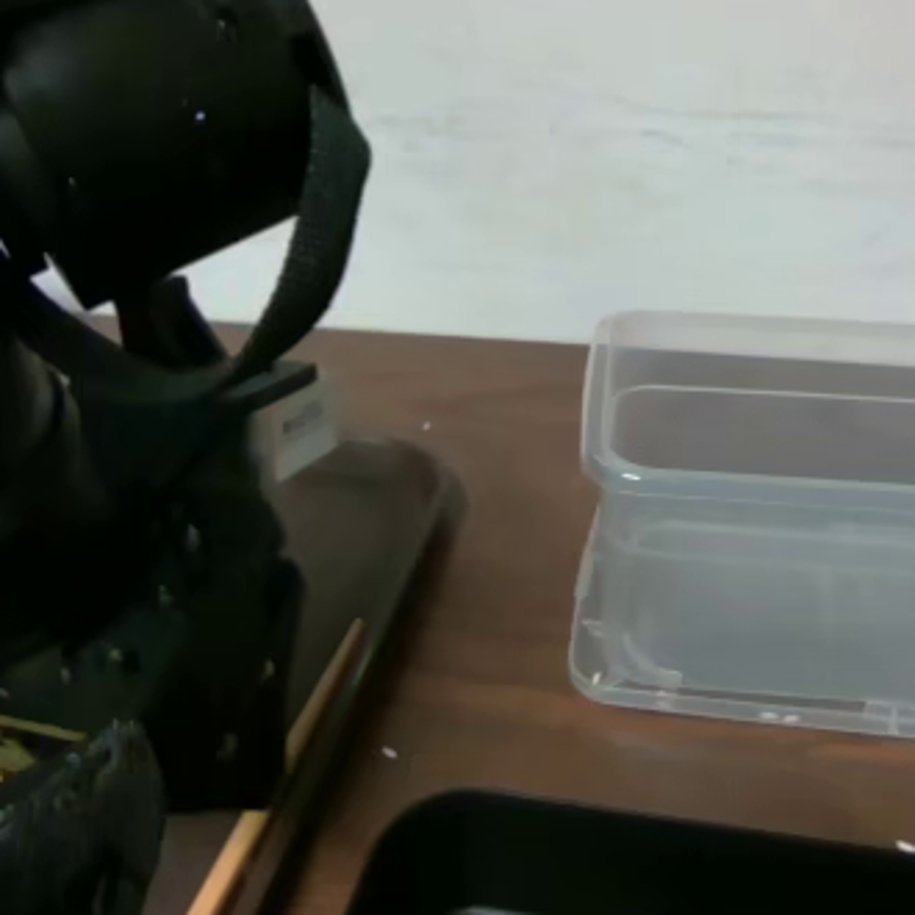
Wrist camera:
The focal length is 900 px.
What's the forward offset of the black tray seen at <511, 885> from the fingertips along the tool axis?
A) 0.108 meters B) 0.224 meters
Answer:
A) 0.108 meters
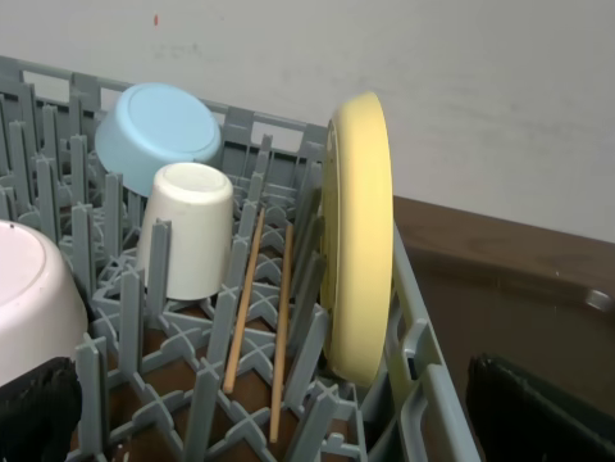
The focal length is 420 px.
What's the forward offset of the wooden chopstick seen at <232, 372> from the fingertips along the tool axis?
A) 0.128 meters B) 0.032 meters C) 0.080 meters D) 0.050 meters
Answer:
A) 0.128 meters
